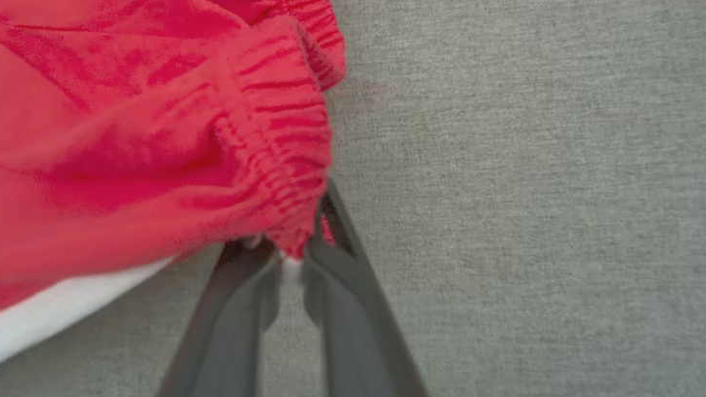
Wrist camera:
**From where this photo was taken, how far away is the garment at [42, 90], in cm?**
Depth: 15.4 centimetres.

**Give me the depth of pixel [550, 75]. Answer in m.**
Depth: 0.168 metres.

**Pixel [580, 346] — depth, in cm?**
Estimated at 15.9 centimetres.

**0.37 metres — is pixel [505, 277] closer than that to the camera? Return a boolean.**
True

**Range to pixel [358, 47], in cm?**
It's roughly 17.2 centimetres from the lens.

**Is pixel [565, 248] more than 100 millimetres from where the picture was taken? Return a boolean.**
True

